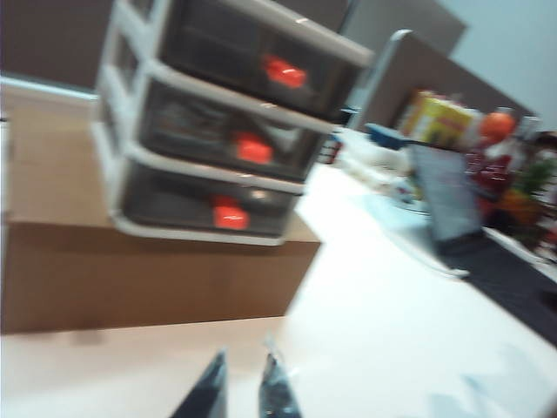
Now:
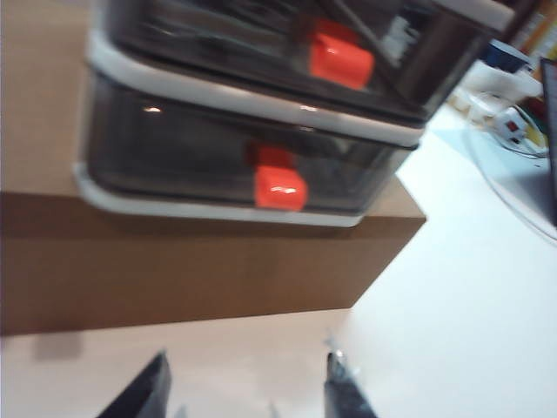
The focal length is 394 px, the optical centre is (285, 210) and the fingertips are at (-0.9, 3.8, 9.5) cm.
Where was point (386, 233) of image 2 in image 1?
[298, 252]
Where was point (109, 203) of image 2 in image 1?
[134, 230]
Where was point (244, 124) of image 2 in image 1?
[208, 182]
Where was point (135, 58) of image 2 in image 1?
[151, 151]
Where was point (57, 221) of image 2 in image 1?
[100, 243]
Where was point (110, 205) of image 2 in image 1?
[134, 232]
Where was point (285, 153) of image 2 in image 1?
[230, 199]
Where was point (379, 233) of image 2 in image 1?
[293, 252]
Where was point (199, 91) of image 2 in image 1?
[183, 167]
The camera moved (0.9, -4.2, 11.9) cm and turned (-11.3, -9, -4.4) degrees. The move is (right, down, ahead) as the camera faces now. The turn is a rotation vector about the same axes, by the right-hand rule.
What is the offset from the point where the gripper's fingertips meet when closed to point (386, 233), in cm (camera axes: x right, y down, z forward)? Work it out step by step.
Match in image 1: (298, 252)
Lens distortion: small
Without the rotation = (298, 252) rotated by (11.3, 9, 4.4) degrees = (361, 177)
Disparity in y = 177 - 233 = -56 px
Pixels from centre = 177 - 210 = -33 px
Depth = (focal length * move down - pixels from centre * move ahead) / disparity = (394 * (-4.2) - (-33) * 11.9) / (-56) = (-1654.8 - (-392.7)) / (-56) = -1262.1 / (-56) = 22.5 cm
Right of the camera = (x - centre x) * depth / focal length = (386 - 285) * 22.5 / 394 = 5.8 cm
Down from the camera = (y - centre y) * depth / focal length = (233 - 210) * 22.5 / 394 = 1.3 cm
Offset = (right, down, depth) - fingertips = (5.8, 1.3, 22.5) - (-0.9, 3.8, 9.5) = (6.7, -2.5, 13.0) cm
Between the fingers? no
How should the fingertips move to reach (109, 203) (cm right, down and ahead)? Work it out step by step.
Match in image 1: (134, 230)
Lens distortion: small
Without the rotation = (134, 230) rotated by (11.3, 9, 4.4) degrees = (202, 144)
Disparity in x = 202 - 109 = 93 px
Pixels from centre = 202 - 285 = -83 px
Depth = (focal length * move right - pixels from centre * move ahead) / disparity = (394 * 0.9 - (-83) * 11.9) / 93 = (354.6 - (-987.7)) / 93 = 1342.3 / 93 = 14.4 cm
Right of the camera = (x - centre x) * depth / focal length = (109 - 285) * 14.4 / 394 = -6.4 cm
Down from the camera = (y - centre y) * depth / focal length = (203 - 210) * 14.4 / 394 = -0.3 cm
Offset = (right, down, depth) - fingertips = (-6.4, -0.3, 14.4) - (-0.9, 3.8, 9.5) = (-5.5, -4.1, 4.9) cm
Between the fingers? no
